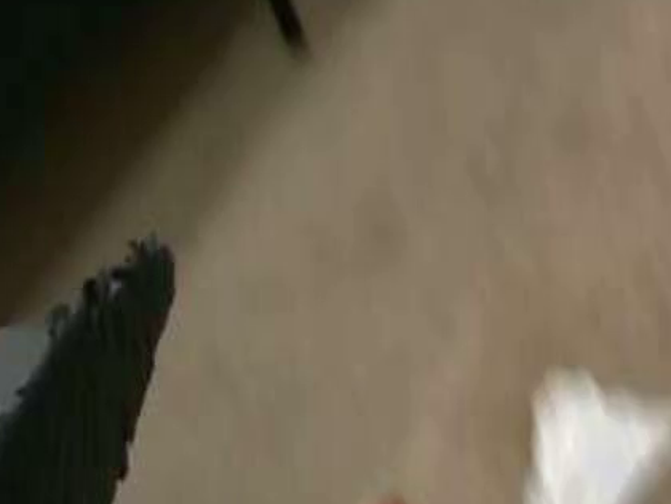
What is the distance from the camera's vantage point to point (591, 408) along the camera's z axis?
545 millimetres

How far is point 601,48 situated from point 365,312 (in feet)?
1.030

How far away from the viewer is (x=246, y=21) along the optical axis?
1048mm

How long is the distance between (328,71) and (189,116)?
18.4cm

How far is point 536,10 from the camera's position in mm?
831

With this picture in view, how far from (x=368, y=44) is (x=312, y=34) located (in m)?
0.089

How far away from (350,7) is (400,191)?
28.1cm

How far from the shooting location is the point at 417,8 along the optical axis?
0.914 metres

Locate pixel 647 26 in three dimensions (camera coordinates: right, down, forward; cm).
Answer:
(31.3, -17.0, 74.9)

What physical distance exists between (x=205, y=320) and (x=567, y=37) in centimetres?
42.4

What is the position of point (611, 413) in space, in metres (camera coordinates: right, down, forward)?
(0.200, 0.087, 0.540)

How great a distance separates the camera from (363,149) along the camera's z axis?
0.820 m

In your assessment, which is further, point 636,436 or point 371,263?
point 371,263

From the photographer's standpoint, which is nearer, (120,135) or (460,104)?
(460,104)

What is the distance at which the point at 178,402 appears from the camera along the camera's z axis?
734mm

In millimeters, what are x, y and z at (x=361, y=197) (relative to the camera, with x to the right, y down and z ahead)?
(29, -40, 779)

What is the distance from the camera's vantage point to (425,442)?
0.601 metres

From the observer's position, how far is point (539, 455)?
21.40 inches

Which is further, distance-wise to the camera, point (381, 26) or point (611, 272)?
point (381, 26)

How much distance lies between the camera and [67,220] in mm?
960

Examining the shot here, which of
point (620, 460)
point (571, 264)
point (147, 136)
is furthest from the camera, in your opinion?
point (147, 136)

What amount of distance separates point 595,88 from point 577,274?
0.176 metres

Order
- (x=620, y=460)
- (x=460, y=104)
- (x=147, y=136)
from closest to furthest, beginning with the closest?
(x=620, y=460) → (x=460, y=104) → (x=147, y=136)
